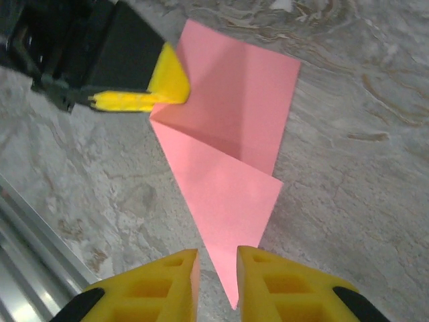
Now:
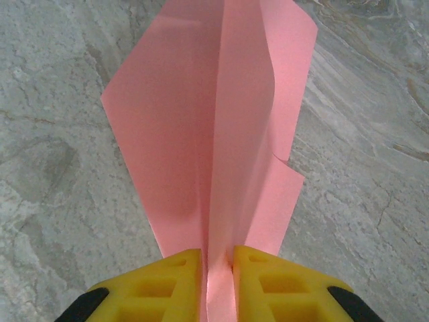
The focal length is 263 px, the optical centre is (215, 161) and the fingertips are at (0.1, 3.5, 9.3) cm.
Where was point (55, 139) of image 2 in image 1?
[144, 184]
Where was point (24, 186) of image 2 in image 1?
[136, 210]
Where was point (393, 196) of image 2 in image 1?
[347, 174]
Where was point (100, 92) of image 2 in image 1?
[159, 152]
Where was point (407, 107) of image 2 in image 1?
[361, 100]
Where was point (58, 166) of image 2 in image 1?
[148, 198]
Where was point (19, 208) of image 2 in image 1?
[136, 221]
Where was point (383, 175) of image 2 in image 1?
[339, 160]
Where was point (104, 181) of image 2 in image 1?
[169, 201]
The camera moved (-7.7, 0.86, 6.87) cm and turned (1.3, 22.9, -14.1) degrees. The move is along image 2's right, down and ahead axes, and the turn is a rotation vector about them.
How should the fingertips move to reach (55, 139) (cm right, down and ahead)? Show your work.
Match in image 1: (144, 184)
Lens distortion: small
With the camera's turn undone = (144, 184) rotated by (-1.3, -22.9, 14.1) degrees = (5, 159)
Parallax in x = 5 - 55 = -50 px
Pixels from centre = 5 - 215 = -210 px
Depth = (focal length * move right - pixels from centre * move ahead) / parallax = (263 * (-7.7) - (-210) * 6.87) / (-50) = (-2025.1 - (-1442.7)) / (-50) = -582.4 / (-50) = 11.6 cm
Right of the camera = (x - centre x) * depth / focal length = (55 - 215) * 11.6 / 263 = -7.1 cm
Down from the camera = (y - centre y) * depth / focal length = (139 - 161) * 11.6 / 263 = -1.0 cm
Offset = (right, down, depth) - fingertips = (-7.1, -1.0, 11.6) - (0.1, 3.5, 9.3) = (-7.2, -4.5, 2.3) cm
Is that point where the fingertips would close? no
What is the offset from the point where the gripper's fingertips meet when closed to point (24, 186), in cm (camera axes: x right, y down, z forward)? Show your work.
Match in image 1: (136, 210)
Lens distortion: small
With the camera's turn undone = (136, 210) rotated by (-1.3, -22.9, 14.1) degrees = (-17, 188)
Parallax in x = -17 - 24 = -41 px
Pixels from centre = -17 - 215 = -232 px
Depth = (focal length * move right - pixels from centre * move ahead) / parallax = (263 * (-7.7) - (-232) * 6.87) / (-41) = (-2025.1 - (-1593.84)) / (-41) = -431.26 / (-41) = 10.5 cm
Right of the camera = (x - centre x) * depth / focal length = (24 - 215) * 10.5 / 263 = -7.6 cm
Down from the camera = (y - centre y) * depth / focal length = (186 - 161) * 10.5 / 263 = 1.0 cm
Offset = (right, down, depth) - fingertips = (-7.6, 1.0, 10.5) - (0.1, 3.5, 9.3) = (-7.7, -2.5, 1.2) cm
Is that point where the fingertips would close? no
